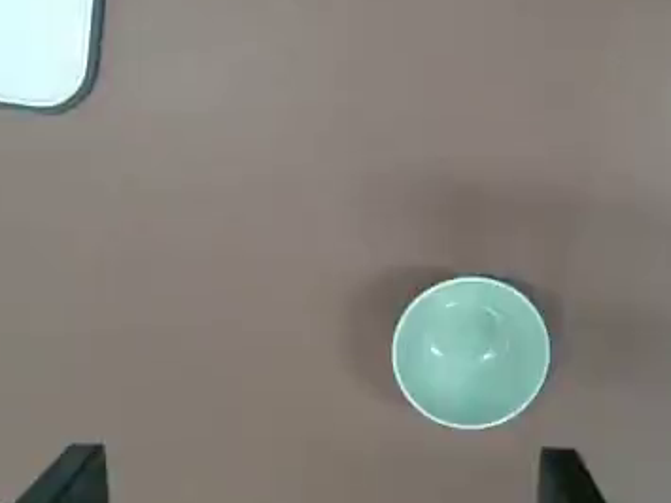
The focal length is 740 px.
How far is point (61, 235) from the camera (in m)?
0.611
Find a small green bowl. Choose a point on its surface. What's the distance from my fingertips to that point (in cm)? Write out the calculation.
Where the fingertips would meet: at (327, 460), depth ≈ 15.6 cm
Small green bowl: at (471, 352), depth ≈ 59.8 cm
Forward = object depth - fingertip depth = 59.8 - 15.6 = 44.2 cm
Right of the fingertips ≈ 9.4 cm
Down from the fingertips ≈ 5.6 cm
Total distance = √(forward² + right² + down²) = √(44.2² + 9.4² + 5.6²) = 45.5 cm
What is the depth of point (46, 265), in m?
0.615
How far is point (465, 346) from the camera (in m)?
0.598
